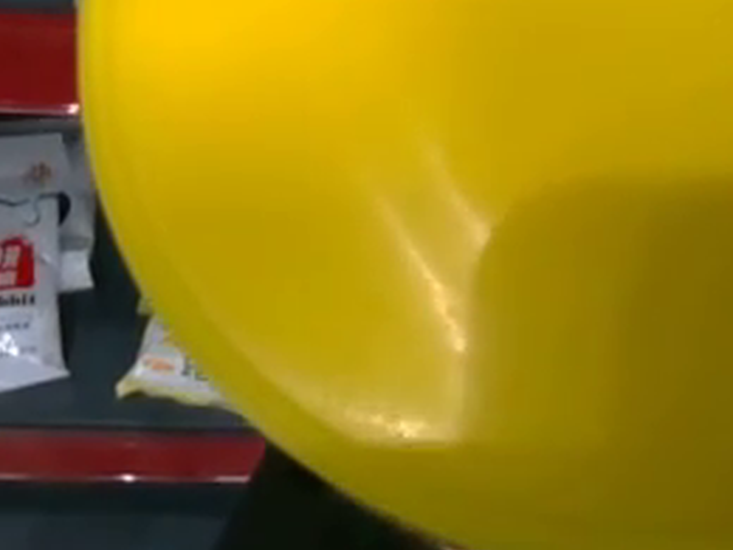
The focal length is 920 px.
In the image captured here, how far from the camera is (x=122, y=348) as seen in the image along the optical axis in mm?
763

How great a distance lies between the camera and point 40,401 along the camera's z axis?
0.747 meters

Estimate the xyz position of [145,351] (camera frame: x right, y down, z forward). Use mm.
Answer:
(-164, 58, 737)

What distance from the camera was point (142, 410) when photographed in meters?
0.736

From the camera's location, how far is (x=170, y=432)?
0.727m

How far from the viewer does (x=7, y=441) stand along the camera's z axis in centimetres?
74.5

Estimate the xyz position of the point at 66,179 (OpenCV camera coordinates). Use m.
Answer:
(-0.240, -0.078, 0.802)

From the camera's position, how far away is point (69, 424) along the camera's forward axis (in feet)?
2.420

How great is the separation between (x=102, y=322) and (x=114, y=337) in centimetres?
1.7

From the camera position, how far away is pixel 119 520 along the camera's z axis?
42.96 inches

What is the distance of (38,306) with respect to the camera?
0.756m

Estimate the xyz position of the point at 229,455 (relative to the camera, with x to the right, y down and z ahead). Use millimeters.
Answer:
(-101, 138, 731)

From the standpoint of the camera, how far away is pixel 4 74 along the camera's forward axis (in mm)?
380
